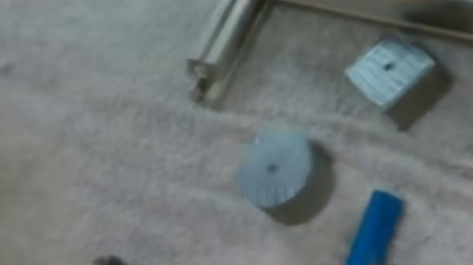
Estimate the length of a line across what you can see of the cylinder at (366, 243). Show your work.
Real size ~ 1.9 cm
Edges: (353, 239), (386, 251)
Apparent size = sqrt((386 - 353)**2 + (251 - 239)**2) = 35 px
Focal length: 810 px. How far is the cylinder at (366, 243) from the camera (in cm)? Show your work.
Distance = focal length * real size / apparent size = 810 * 1.9 / 35 = 44.0 cm
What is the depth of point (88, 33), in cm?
64.2
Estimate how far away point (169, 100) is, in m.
0.566
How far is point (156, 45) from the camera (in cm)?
59.8
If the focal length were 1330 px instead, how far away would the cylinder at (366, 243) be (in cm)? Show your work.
Distance = focal length * real size / apparent size = 1330 * 1.9 / 35 = 72.2 cm
